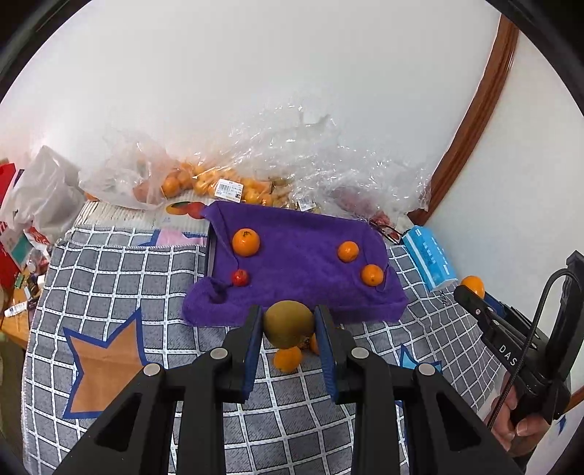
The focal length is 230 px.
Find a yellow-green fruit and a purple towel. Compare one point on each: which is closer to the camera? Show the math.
Yellow-green fruit: at (288, 320), depth: about 11.0 cm
Purple towel: at (296, 264), depth: about 37.0 cm
Compare the depths: 11.0 < 37.0
Closer to the camera: yellow-green fruit
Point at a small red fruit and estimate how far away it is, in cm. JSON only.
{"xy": [240, 277], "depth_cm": 30.3}
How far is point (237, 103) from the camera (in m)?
0.377
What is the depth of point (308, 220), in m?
0.430
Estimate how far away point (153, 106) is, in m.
0.327
